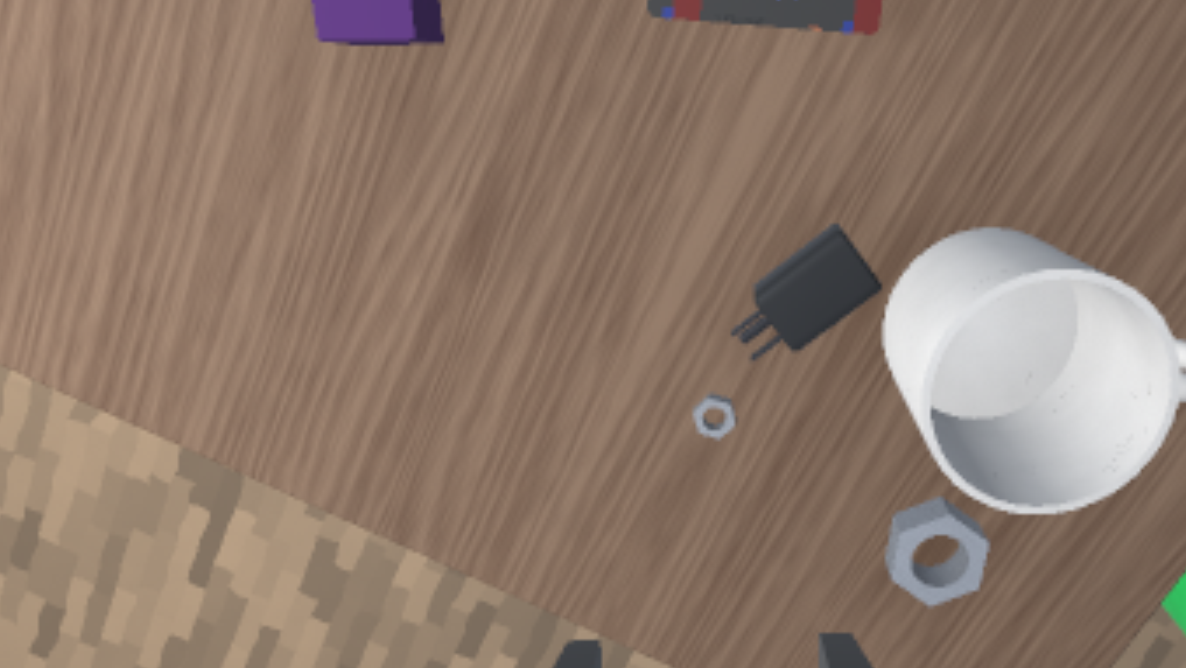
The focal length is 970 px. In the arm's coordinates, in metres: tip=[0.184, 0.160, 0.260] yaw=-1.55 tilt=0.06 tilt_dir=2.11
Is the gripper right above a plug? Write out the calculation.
Plug: pixel (809, 292)
Where the gripper would land: (739, 279)
Error right in the image ≈ 0.027 m
Error up in the image ≈ 0.000 m
Image right, in the arm's axes = (cos(yaw), sin(yaw)) = (cos(-1.55), sin(-1.55)) = (0.021, -1.000)
Image up, in the arm's axes = (-sin(yaw), cos(yaw)) = (1.000, 0.021)
Move = error right · image right + error up · image up = 0.027 · (0.021, -1.000) + 0.000 · (1.000, 0.021) = (0.001, -0.027) m
New position = tip + move = (0.184, 0.160) + (0.001, -0.027) = (0.185, 0.133) m
Length of the move = √(0.001² + (-0.027)²) = 0.027 m
Lined up (within 0.02 m)? 0.027 ≥ 0.02, so no
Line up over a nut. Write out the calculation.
Nut: pixel (715, 428)
Where the gripper would land: (739, 279)
Error right in the image ≈ -0.011 m
Error up in the image ≈ -0.062 m
Image right, in the arm's axes = (cos(yaw), sin(yaw)) = (cos(-1.55), sin(-1.55)) = (0.021, -1.000)
Image up, in the arm's axes = (-sin(yaw), cos(yaw)) = (1.000, 0.021)
Move = error right · image right + error up · image up = -0.011 · (0.021, -1.000) + (-0.062) · (1.000, 0.021) = (-0.062, 0.010) m
New position = tip + move = (0.184, 0.160) + (-0.062, 0.010) = (0.122, 0.170) m
Length of the move = √((-0.062)² + 0.010²) = 0.063 m
Already lined up (within 0.02 m)? 0.063 ≥ 0.02, so no
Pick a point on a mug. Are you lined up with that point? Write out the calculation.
Mug: pixel (1037, 372)
Where the gripper would land: (739, 279)
Error right in the image ≈ 0.122 m
Error up in the image ≈ -0.039 m
Image right, in the arm's axes = (cos(yaw), sin(yaw)) = (cos(-1.55), sin(-1.55)) = (0.021, -1.000)
Image up, in the arm's axes = (-sin(yaw), cos(yaw)) = (1.000, 0.021)
Move = error right · image right + error up · image up = 0.122 · (0.021, -1.000) + (-0.039) · (1.000, 0.021) = (-0.036, -0.123) m
New position = tip + move = (0.184, 0.160) + (-0.036, -0.123) = (0.148, 0.037) m
Length of the move = √((-0.036)² + (-0.123)²) = 0.128 m
Lined up (within 0.02 m)? 0.128 ≥ 0.02, so no
